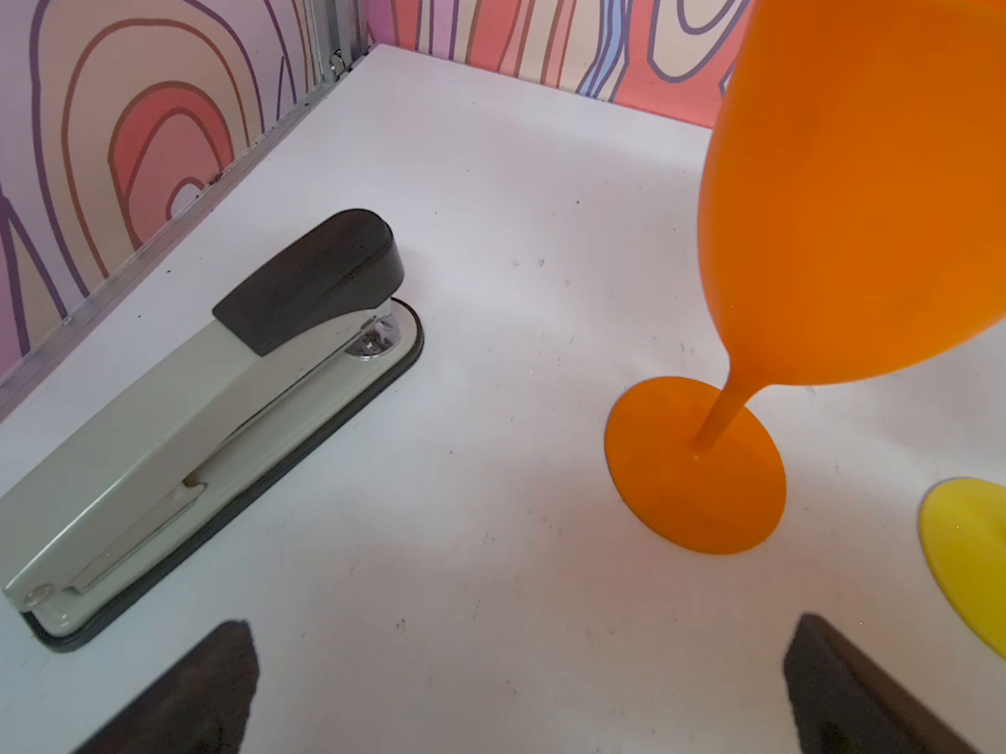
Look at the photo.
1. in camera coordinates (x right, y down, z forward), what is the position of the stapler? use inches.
(-2.7, -0.1, 7.1)
